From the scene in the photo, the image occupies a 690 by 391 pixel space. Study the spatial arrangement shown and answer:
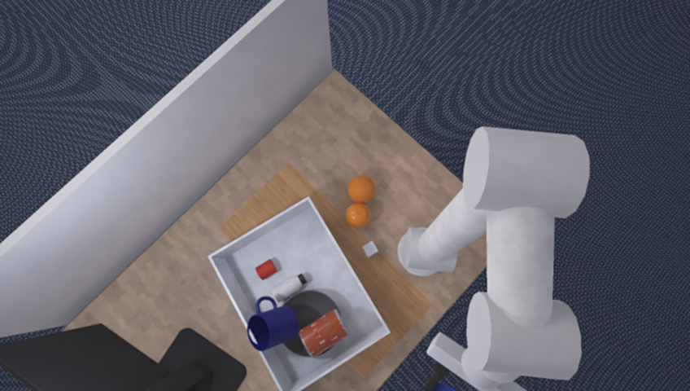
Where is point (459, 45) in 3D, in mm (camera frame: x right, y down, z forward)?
(627, -823, 2160)

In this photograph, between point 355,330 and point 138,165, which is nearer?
point 138,165

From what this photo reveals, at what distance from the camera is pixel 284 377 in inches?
40.17

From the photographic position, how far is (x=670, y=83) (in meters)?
2.107

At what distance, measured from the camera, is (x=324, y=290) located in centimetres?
110.6

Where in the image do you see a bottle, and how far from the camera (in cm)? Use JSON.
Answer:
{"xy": [288, 287], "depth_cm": 106.5}

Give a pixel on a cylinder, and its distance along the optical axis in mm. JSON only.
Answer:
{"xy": [266, 270], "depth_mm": 1078}

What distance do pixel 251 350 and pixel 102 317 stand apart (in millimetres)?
430

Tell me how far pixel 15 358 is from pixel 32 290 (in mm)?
242

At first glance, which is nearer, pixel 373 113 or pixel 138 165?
pixel 138 165

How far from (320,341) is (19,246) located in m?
0.654

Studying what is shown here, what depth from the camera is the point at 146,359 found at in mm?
966

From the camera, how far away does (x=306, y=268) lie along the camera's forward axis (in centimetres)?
111.8

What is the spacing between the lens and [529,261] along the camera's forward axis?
47.4 cm

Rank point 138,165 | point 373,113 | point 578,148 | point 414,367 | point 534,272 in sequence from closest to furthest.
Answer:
point 578,148 < point 534,272 < point 138,165 < point 373,113 < point 414,367

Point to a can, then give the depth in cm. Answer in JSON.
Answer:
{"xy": [324, 333], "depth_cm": 96.5}

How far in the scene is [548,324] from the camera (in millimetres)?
497

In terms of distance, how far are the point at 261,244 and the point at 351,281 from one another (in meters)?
0.276

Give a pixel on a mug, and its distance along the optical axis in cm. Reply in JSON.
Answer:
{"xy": [277, 323], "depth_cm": 94.4}

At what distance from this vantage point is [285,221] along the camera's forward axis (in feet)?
3.689

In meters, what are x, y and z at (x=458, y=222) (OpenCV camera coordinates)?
(0.185, 0.044, 0.641)
